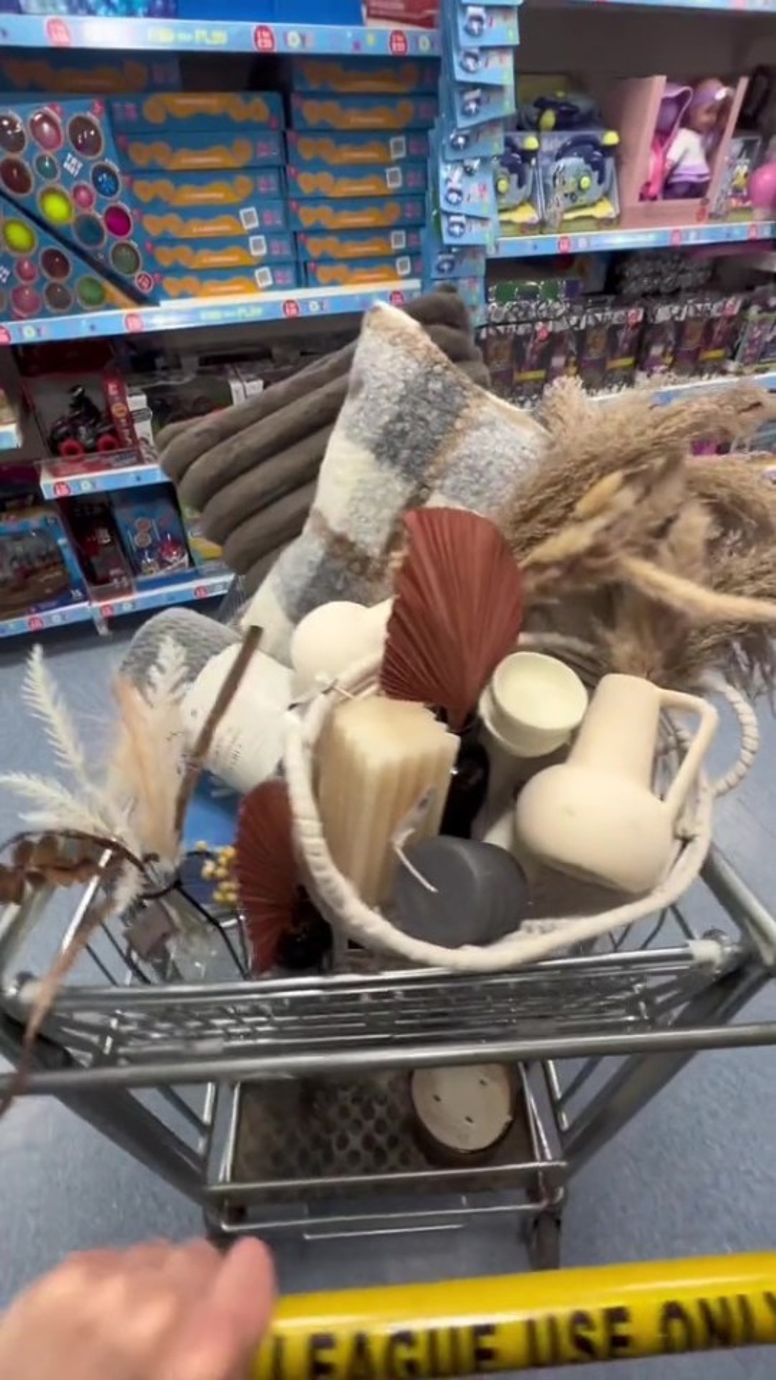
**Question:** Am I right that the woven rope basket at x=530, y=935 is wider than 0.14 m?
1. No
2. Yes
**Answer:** 2.

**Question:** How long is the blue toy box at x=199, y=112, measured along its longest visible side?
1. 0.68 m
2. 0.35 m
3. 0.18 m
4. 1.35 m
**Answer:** 2.

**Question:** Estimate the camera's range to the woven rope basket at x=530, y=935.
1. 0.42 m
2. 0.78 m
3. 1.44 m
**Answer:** 2.

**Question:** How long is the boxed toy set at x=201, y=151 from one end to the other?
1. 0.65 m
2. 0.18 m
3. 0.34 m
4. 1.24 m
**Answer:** 3.

